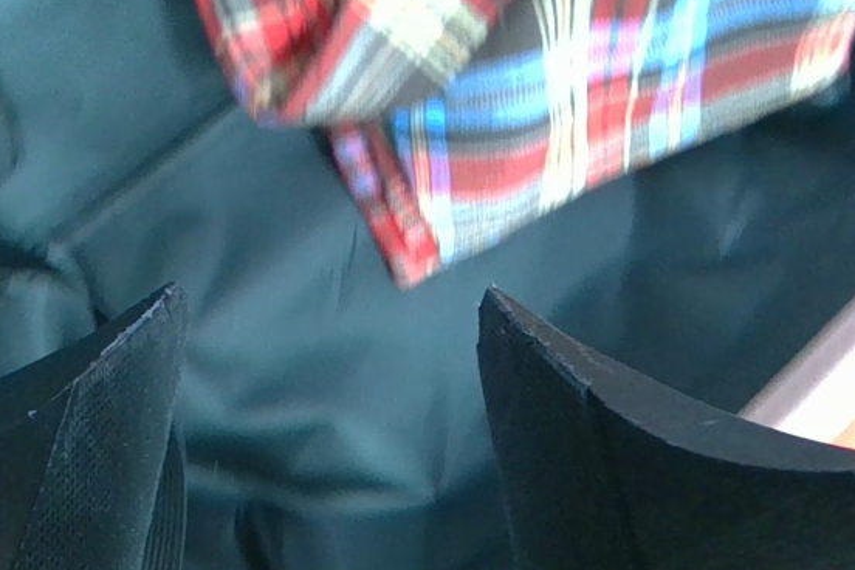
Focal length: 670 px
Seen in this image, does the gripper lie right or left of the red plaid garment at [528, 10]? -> left
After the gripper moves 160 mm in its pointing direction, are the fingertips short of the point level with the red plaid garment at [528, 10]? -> no
